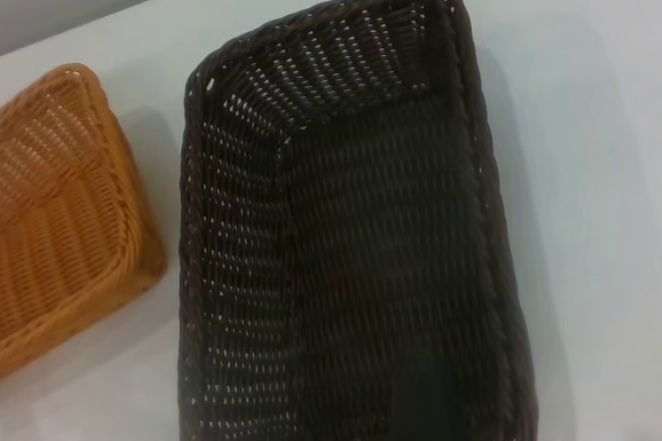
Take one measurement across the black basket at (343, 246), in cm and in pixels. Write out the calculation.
Physical size ≈ 20.0 cm
Opposite edges: (181, 225), (506, 225)
Size in the image = 506 - 181 = 325 px
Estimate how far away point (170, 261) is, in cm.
56.6
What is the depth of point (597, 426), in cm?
40.5
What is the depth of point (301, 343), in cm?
48.5
